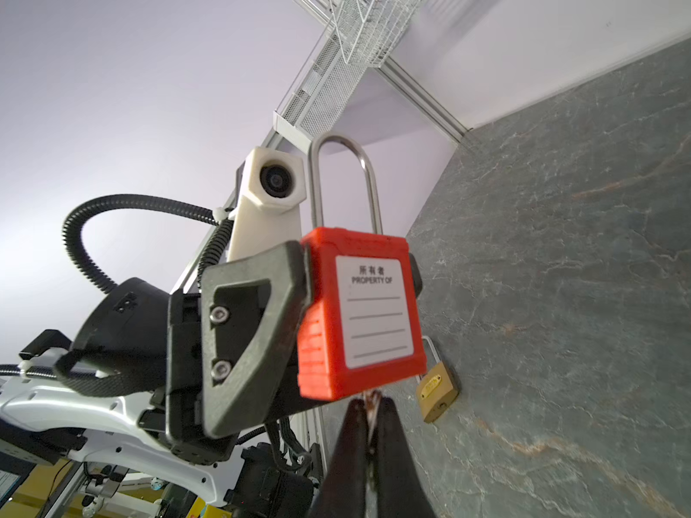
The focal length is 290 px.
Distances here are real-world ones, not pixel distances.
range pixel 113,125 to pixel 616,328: 887 mm.
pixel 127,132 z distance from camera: 653 mm.
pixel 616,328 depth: 224 mm.
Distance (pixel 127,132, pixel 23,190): 223 mm.
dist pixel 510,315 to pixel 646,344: 127 mm.
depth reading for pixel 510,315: 324 mm.
